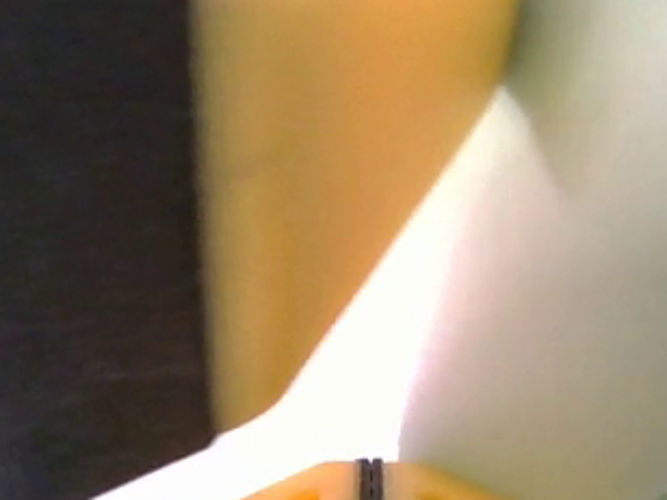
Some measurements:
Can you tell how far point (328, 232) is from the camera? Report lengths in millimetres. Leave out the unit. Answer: 54
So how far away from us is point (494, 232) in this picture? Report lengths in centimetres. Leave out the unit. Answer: 8.2
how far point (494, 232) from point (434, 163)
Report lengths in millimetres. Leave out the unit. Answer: 18
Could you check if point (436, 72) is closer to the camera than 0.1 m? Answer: Yes
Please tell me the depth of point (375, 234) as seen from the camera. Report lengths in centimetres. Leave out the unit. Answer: 6.1
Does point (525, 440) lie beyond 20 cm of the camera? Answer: No
